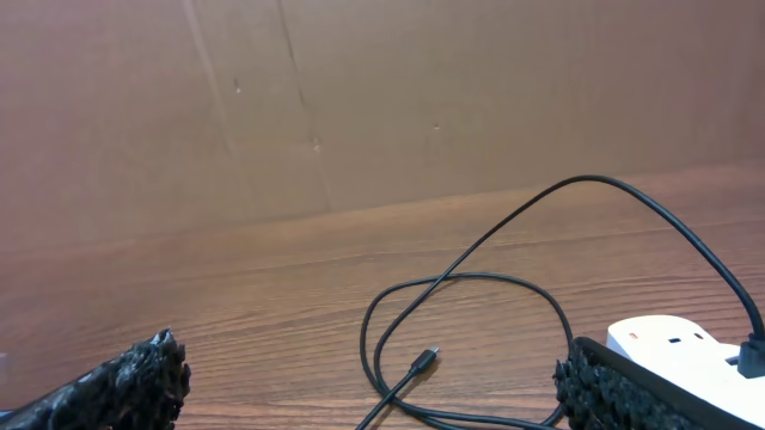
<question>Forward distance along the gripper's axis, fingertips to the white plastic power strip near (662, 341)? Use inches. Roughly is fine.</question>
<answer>6 inches</answer>
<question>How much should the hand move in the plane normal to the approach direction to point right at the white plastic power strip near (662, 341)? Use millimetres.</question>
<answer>202 millimetres right, then 126 millimetres down</answer>
